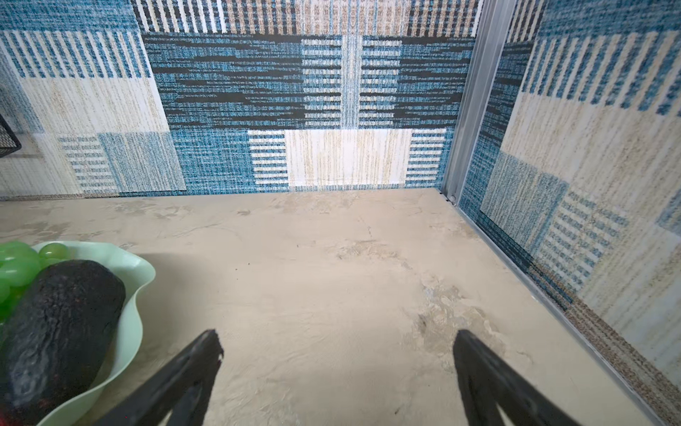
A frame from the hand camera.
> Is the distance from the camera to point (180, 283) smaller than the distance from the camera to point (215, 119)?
yes
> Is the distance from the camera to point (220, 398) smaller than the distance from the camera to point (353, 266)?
yes
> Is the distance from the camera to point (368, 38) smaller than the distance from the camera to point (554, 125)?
no
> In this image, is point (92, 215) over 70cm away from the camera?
no
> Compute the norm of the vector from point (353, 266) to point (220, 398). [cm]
approximately 18.0cm
